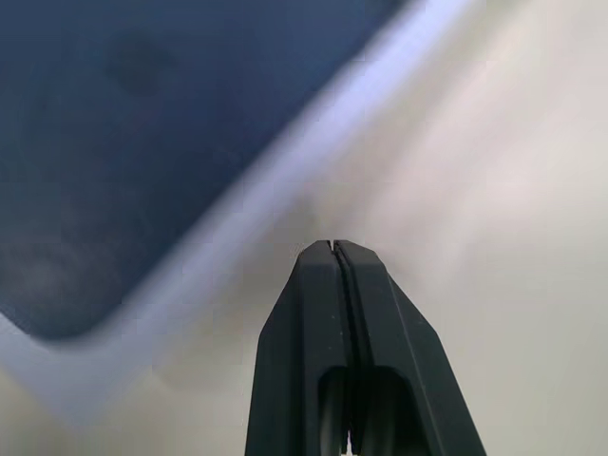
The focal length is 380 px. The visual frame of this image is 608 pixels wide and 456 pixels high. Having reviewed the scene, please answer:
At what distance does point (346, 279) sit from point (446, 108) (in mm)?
76

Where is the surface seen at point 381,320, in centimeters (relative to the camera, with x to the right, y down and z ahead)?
(1.4, 1.6, 6.4)

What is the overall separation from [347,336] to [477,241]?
2.75 inches

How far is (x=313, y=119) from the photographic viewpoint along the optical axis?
108 mm

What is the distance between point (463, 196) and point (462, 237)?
0.042ft

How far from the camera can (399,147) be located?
0.378 feet

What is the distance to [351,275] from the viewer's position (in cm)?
7.4

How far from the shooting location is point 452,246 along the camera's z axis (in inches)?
4.49

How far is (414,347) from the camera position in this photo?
6.3 centimetres

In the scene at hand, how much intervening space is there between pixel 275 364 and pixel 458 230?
0.078 metres

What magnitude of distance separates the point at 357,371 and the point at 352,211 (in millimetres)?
58

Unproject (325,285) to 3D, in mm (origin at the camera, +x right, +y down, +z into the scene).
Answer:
(5, 11, 72)

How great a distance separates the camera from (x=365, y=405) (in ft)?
0.202

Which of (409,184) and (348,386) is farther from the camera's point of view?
(409,184)

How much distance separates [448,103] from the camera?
0.391ft

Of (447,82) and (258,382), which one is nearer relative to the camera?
(258,382)

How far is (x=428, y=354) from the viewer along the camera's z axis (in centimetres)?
6.2

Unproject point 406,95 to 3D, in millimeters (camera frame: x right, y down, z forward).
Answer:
(33, -41, 116)

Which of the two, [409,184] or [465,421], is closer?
[465,421]

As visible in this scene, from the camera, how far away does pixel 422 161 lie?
0.116 m
